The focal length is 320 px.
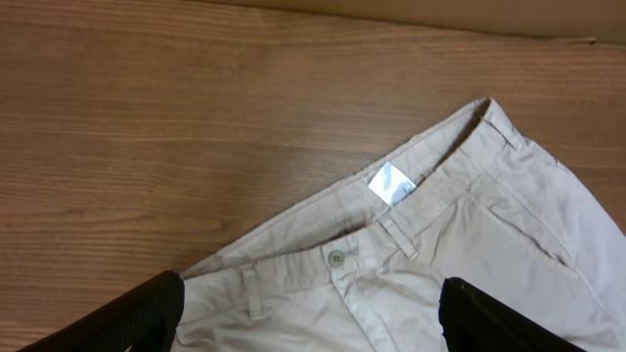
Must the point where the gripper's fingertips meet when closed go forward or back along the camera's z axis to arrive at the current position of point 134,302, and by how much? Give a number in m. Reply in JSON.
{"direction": "back", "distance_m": 0.024}

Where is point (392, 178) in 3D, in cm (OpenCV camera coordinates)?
(9.0, 0.2, 36.5)

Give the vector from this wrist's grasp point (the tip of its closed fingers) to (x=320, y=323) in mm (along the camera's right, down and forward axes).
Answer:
(7, 117, 231)

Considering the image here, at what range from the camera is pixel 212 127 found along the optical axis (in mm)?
361

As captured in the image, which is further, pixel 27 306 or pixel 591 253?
pixel 591 253

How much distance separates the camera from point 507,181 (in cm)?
35.5

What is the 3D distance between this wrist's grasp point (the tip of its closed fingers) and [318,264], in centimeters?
24.5

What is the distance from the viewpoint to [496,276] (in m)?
0.35

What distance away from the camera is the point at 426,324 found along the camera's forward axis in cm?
33.3

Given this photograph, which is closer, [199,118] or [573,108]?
[199,118]

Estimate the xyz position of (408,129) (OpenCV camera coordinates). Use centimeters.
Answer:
(11.1, -5.6, 37.4)

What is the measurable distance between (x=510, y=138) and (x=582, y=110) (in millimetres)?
131

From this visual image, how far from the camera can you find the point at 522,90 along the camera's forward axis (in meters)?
0.39

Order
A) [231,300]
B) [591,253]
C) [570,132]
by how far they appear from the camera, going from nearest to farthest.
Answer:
[231,300] < [591,253] < [570,132]

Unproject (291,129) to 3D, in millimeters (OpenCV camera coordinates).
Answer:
(-26, -54, 366)

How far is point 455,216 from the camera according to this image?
36.3cm

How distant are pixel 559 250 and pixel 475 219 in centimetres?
9.8

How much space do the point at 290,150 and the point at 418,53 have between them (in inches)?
7.73

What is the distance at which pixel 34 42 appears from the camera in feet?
1.18

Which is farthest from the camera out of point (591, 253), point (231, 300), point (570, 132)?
point (570, 132)

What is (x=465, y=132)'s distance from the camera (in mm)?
374

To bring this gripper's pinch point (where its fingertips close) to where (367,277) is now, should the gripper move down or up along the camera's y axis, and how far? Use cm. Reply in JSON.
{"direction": "down", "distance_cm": 7.4}

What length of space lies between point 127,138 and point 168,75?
8.5cm

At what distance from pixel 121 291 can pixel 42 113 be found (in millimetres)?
218

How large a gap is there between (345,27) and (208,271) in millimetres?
324

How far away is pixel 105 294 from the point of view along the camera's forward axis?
1.090 feet

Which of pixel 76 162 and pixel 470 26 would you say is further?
pixel 470 26
